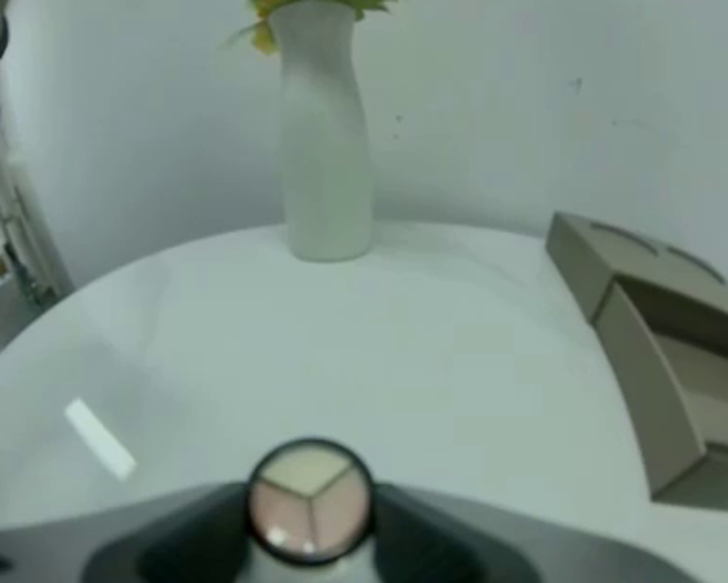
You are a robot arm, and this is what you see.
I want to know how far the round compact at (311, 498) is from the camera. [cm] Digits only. 8.2
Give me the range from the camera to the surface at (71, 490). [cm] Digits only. 7.6
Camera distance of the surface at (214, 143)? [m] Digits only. 0.562
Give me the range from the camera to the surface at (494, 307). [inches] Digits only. 9.1
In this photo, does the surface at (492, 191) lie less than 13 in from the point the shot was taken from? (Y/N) N
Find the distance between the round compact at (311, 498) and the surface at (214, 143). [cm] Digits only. 69.9
